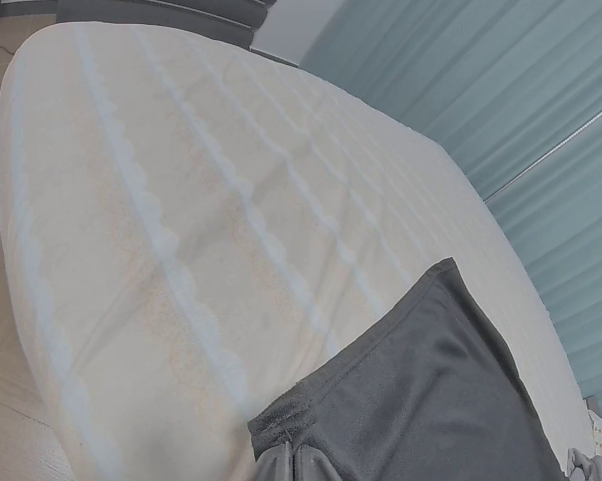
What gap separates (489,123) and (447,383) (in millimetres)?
1606

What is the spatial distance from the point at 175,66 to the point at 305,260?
28.3 centimetres

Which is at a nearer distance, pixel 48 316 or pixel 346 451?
pixel 48 316

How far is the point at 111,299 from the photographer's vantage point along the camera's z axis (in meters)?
0.123

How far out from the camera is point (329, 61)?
1965 millimetres

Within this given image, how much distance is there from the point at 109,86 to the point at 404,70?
184.9 cm

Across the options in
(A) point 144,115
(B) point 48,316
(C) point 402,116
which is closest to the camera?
(B) point 48,316

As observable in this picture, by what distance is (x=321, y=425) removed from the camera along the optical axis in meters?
0.129

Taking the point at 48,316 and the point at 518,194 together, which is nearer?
the point at 48,316

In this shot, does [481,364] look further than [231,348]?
Yes

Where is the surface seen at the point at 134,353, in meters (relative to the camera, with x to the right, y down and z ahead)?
(-0.081, 0.051, 0.114)

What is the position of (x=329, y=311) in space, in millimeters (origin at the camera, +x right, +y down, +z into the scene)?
(21, 51, 197)

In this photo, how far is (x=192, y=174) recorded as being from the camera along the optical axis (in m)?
0.204

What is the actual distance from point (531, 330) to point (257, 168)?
754 millimetres

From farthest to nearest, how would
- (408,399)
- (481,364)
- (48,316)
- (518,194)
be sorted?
1. (518,194)
2. (481,364)
3. (408,399)
4. (48,316)

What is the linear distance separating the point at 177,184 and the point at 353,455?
0.210 metres

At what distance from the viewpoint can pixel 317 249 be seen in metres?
0.231

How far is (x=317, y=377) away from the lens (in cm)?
15.5

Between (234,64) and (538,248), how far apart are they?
1.586 meters

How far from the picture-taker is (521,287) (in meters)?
0.746

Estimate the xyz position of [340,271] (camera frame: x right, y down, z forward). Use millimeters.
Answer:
(33, 25, 232)

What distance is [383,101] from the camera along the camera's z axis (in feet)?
5.697

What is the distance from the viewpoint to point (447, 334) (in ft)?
0.874
